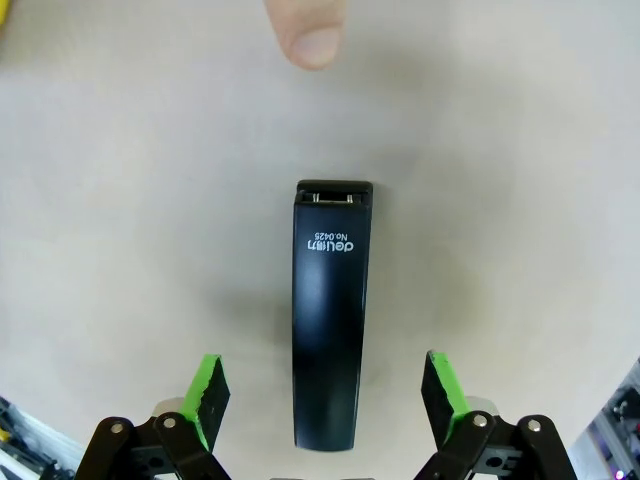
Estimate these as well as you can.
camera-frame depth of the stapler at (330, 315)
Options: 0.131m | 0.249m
0.131m
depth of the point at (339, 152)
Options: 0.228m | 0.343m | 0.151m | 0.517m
0.151m
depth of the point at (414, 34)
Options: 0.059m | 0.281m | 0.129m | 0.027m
0.129m
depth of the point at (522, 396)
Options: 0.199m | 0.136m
0.199m
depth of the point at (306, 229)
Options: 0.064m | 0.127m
0.127m
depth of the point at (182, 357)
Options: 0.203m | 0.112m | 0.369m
0.203m
